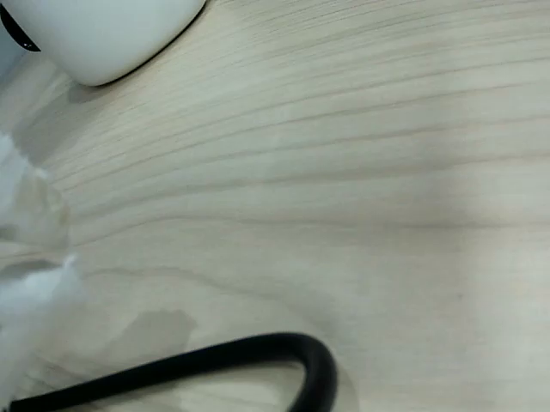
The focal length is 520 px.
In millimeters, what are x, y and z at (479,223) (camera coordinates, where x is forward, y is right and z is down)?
(69, 26, 1)

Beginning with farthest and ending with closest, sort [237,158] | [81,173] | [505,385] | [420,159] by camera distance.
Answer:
[81,173] > [237,158] > [420,159] > [505,385]

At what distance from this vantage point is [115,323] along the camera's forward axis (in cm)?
9.4

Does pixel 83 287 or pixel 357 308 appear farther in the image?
pixel 83 287

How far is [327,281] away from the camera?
0.08 m

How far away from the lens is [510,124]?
3.05 inches

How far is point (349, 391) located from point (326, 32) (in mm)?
95

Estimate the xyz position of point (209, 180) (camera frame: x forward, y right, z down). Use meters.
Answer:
(0.108, -0.019, -0.008)

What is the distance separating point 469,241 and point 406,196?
0.048 feet

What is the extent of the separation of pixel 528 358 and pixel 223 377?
44 mm

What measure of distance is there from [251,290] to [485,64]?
61mm

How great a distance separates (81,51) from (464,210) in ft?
0.49

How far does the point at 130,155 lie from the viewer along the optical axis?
0.14m

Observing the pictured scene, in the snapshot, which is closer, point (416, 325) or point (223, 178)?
point (416, 325)

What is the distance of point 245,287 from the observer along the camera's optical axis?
0.08 metres

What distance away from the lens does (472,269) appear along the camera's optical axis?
66 millimetres

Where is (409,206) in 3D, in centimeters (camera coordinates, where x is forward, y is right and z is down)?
(7.8, 1.7, -0.2)

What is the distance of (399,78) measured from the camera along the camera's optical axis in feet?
0.33

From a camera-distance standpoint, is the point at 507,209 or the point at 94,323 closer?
the point at 507,209

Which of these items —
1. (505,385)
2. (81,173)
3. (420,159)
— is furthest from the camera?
(81,173)

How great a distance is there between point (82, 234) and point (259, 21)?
0.281 ft

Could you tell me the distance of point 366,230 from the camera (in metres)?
0.08

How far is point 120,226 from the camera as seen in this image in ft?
0.38
